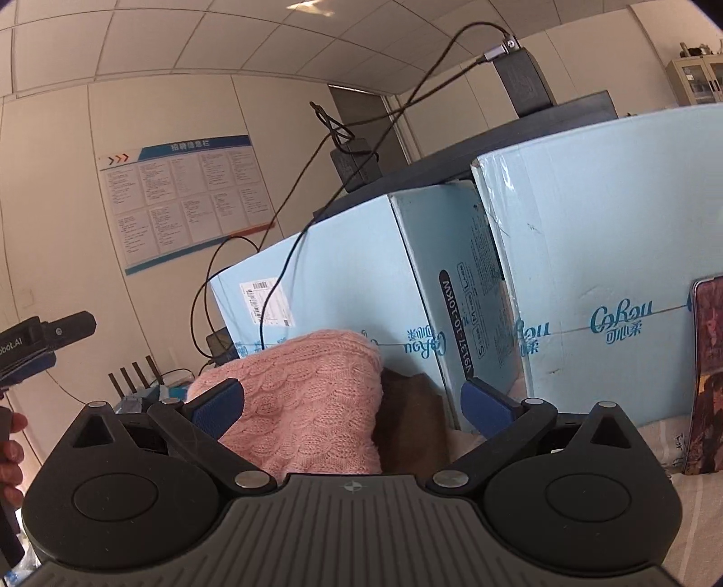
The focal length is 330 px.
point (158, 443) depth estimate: 3 inches
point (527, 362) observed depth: 9 inches
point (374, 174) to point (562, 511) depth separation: 14 inches
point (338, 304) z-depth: 14 inches
